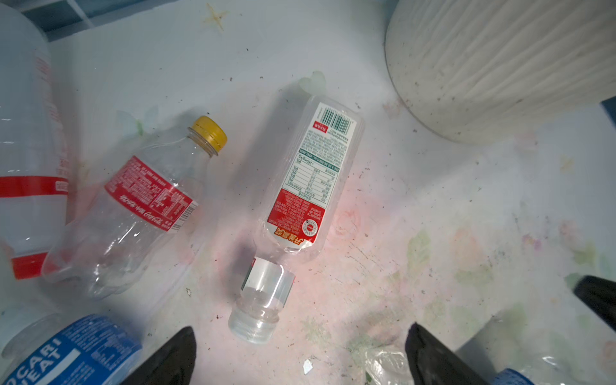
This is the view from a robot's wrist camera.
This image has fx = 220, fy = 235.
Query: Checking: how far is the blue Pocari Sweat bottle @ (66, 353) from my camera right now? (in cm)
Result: 14.3 centimetres
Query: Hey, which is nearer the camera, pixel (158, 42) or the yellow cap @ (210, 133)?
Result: The yellow cap @ (210, 133)
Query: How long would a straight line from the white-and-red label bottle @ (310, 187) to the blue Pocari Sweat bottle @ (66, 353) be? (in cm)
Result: 19.8 centimetres
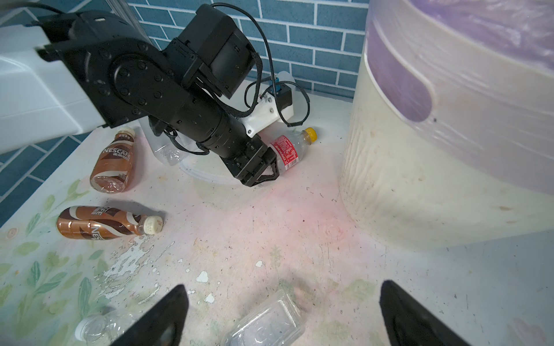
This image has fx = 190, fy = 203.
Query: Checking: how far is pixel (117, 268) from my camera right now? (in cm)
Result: 36.6 centimetres
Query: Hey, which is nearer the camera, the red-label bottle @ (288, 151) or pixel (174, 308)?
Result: Pixel (174, 308)
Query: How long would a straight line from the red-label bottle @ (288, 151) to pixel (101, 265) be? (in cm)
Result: 41.3 centimetres
